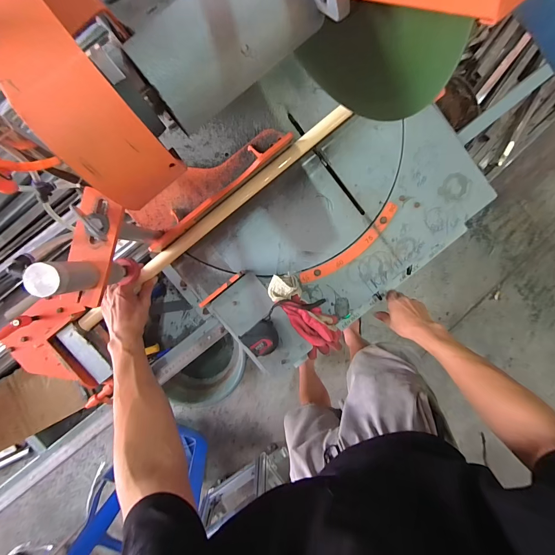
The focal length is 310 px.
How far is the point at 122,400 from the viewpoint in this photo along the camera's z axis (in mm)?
445

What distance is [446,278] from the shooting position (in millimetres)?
1393

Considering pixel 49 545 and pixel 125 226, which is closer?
pixel 125 226

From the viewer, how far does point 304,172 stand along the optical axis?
0.630m

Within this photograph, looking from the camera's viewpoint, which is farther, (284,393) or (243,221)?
(284,393)

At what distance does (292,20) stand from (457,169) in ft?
1.689

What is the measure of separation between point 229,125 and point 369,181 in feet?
1.003

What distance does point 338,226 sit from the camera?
643 millimetres

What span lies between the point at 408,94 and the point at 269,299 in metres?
0.409

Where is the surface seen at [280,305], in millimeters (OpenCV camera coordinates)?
(5, 54, 605)

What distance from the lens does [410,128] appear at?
63.1 cm

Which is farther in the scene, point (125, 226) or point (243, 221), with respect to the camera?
point (243, 221)

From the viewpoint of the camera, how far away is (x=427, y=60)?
0.262 m

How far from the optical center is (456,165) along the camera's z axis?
63.7 cm

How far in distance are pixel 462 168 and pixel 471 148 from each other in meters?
0.818

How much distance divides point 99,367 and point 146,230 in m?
0.294

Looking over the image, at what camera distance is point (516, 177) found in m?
1.383

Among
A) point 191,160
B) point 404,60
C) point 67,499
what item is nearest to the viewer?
point 404,60

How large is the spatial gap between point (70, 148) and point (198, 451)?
133.3 cm

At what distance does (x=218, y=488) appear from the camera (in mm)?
1361

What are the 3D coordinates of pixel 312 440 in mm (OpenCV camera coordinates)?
(82, 384, 725)

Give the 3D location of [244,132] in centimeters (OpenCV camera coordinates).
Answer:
(-6.6, -29.1, 62.2)

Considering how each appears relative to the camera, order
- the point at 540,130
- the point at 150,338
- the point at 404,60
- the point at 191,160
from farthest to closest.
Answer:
the point at 540,130 → the point at 150,338 → the point at 191,160 → the point at 404,60
